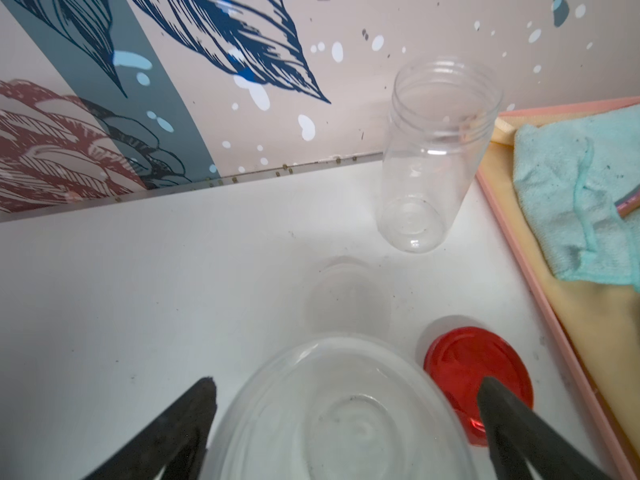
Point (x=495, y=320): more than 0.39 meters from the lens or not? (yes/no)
No
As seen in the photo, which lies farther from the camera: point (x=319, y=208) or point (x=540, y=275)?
Point (x=319, y=208)
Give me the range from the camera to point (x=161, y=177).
0.334 meters
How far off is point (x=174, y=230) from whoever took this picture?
0.277 meters
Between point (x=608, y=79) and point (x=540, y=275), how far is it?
0.276 meters
